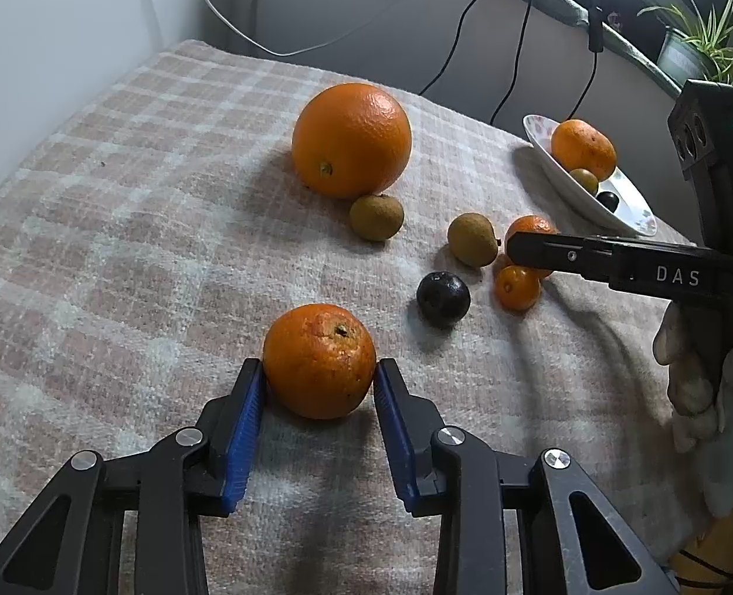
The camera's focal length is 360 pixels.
Q: what is distance of the point at 373,505 to the camera
Use mm. A rough figure will do.
A: Roughly 107mm.
Q: Please tell me the depth of the point at 538,170 as seen from the camera. Use mm. A rough figure will do.
A: About 309mm from the camera.
Q: Any idea how far the point at 264,390 is from the point at 373,505, in mm? A rough figure will do.
A: 54mm or so.
Q: Let me know the depth of the point at 31,351. Use mm. A rough figure will do.
A: Maybe 92mm.
Q: Depth reading at the point at 333,53, in mm? A rough figure will do.
A: The camera is 413mm from the point at 333,53.
Q: Which has the lower depth value, the point at 264,390 or the point at 435,78?
A: The point at 264,390, it seems.
Q: Camera distance of the point at 154,133, in mm? A rough figure will do.
A: The camera is 185mm from the point at 154,133.
